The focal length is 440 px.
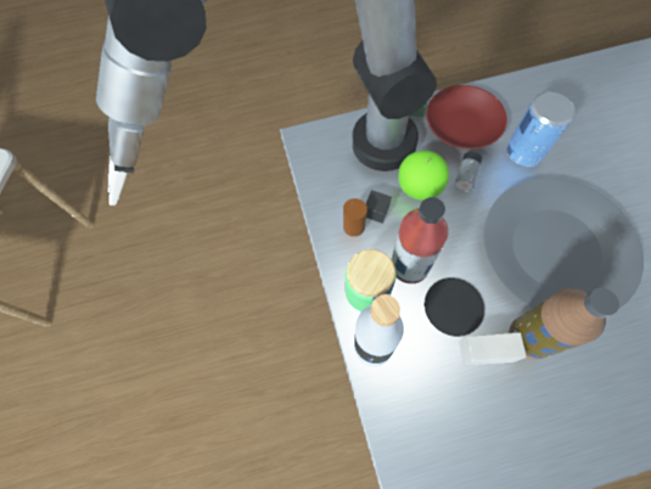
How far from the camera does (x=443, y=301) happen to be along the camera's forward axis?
0.681 meters

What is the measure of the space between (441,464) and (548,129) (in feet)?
1.691

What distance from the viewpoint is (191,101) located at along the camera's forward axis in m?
1.880

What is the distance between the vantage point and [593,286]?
67.7cm

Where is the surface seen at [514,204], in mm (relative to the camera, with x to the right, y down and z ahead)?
(315, -66, 728)

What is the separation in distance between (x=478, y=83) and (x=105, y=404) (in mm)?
1423

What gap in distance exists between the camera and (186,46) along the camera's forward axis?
45.0 cm

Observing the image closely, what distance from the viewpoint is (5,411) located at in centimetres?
142.4

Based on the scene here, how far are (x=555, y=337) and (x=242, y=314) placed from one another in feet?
3.722

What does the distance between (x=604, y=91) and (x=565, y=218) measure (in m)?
0.299

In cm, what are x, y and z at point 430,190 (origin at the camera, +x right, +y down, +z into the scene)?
(16.8, -8.7, 69.9)

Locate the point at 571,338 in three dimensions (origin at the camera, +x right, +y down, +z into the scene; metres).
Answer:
(0.288, 0.110, 0.516)

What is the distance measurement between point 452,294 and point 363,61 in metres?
0.376

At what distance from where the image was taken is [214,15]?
6.819 feet

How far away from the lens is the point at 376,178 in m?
0.774

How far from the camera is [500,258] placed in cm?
69.2

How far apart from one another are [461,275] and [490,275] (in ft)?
0.151

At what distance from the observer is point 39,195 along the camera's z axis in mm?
1731
